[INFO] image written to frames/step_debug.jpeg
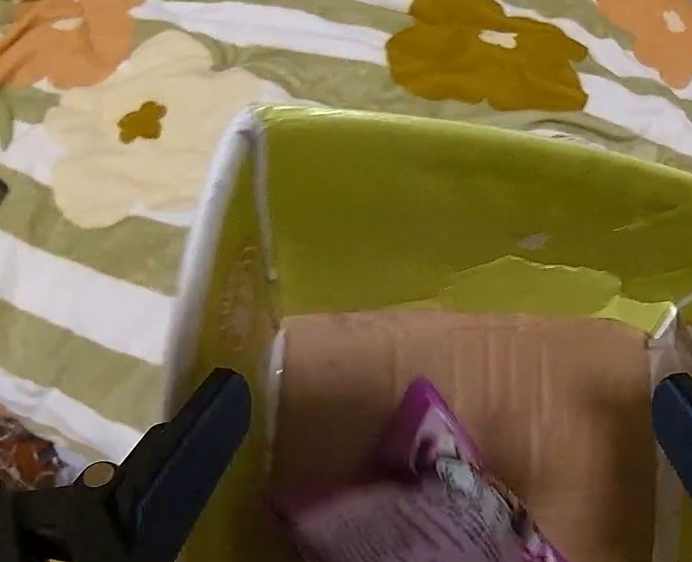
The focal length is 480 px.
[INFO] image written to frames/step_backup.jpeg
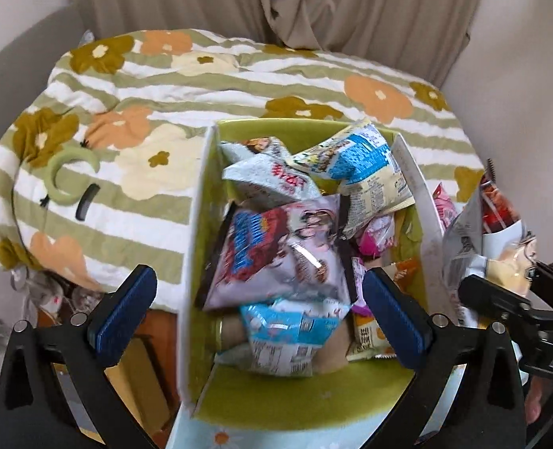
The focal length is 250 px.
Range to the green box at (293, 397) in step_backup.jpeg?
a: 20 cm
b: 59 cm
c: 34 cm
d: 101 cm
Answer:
a
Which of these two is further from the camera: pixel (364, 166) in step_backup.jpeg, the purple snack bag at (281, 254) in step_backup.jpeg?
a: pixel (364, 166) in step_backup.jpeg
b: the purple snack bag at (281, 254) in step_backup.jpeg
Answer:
a
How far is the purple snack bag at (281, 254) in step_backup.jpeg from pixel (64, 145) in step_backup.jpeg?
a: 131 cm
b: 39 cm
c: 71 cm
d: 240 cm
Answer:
c
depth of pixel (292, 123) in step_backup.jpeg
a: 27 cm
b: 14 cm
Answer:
a
